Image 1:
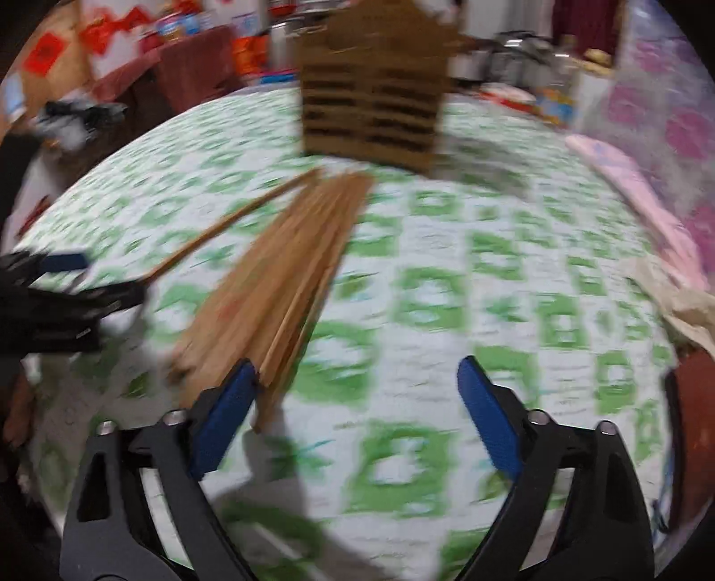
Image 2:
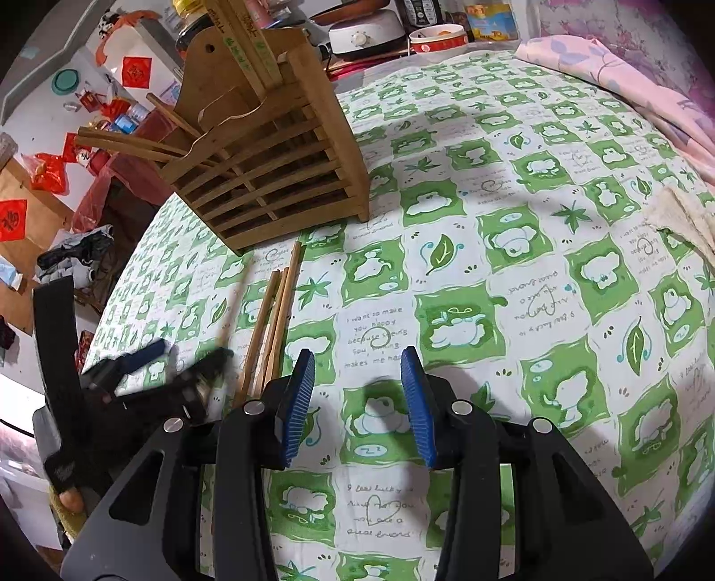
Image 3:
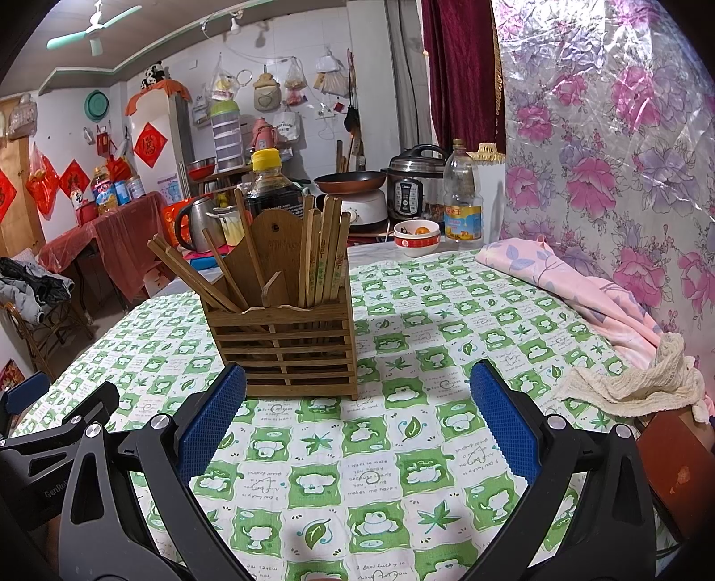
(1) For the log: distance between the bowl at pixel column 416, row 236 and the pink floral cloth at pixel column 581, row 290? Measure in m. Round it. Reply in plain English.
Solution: My estimate is 0.39 metres.
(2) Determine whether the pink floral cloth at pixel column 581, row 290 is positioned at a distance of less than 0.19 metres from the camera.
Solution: Nope
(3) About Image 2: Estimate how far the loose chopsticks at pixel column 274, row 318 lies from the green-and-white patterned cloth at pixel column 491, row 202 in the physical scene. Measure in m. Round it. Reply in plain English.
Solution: ~0.17 metres
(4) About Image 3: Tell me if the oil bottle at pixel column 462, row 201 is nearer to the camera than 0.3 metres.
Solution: Nope
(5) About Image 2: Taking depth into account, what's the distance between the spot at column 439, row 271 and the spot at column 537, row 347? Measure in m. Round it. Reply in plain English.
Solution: Looks like 0.07 metres.
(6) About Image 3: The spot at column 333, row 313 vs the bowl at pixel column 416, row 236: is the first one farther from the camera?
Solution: Nope
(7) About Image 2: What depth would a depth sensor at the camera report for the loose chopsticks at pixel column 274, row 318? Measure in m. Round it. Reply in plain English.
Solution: Estimated at 0.19 metres.
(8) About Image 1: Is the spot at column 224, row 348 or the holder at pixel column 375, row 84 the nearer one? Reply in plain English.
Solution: Closer: the spot at column 224, row 348
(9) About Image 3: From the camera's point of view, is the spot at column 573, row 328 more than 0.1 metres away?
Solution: Yep
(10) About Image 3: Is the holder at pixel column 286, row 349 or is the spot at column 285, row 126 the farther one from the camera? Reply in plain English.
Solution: Probably the spot at column 285, row 126.
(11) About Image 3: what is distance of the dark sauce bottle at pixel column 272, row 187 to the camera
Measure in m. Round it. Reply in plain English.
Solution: The dark sauce bottle at pixel column 272, row 187 sits about 0.28 metres away.
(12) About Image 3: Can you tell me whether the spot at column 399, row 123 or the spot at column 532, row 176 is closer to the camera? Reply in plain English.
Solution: Closer: the spot at column 532, row 176
